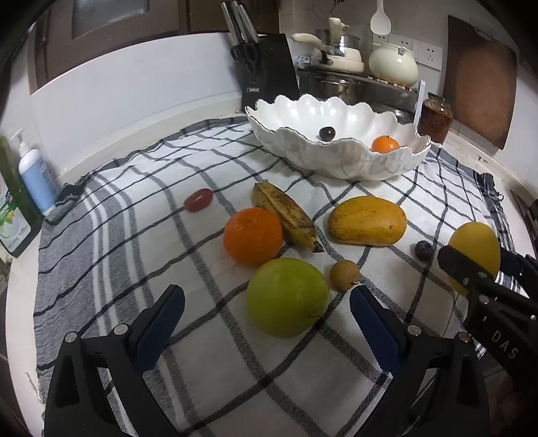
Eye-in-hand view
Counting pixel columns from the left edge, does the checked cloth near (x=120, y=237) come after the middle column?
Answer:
no
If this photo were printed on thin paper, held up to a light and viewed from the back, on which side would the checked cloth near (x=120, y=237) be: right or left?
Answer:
right
